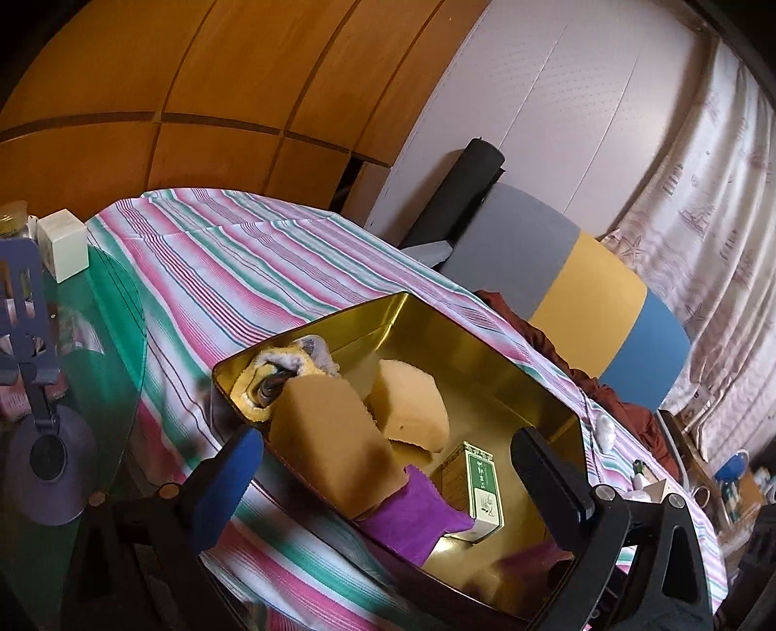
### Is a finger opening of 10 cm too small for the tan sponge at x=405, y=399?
no

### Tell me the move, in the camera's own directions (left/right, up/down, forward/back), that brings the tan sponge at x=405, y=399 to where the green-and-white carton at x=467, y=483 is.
4 cm to the right, then 5 cm down, then 4 cm back

